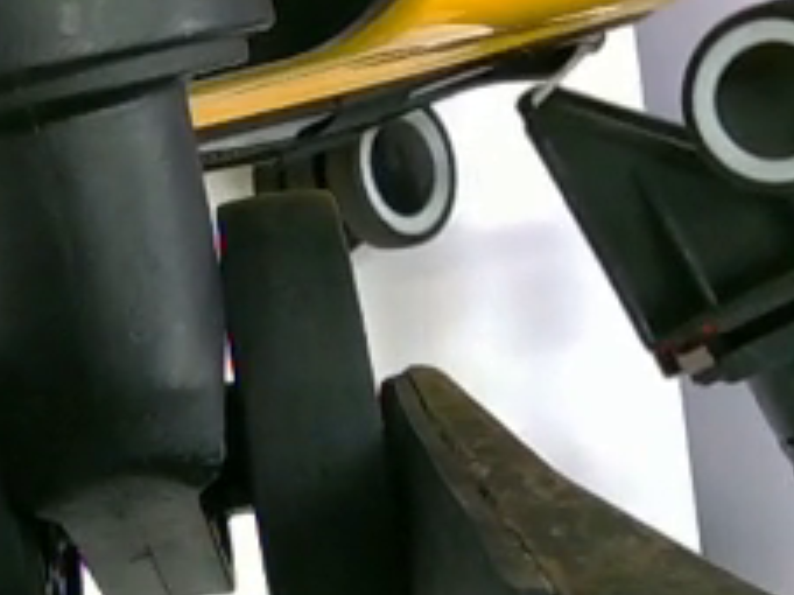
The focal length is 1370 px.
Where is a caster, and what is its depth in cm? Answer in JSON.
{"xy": [295, 484], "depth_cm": 12.3}
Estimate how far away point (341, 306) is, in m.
0.130
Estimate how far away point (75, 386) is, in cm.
11.5
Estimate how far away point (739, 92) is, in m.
0.334
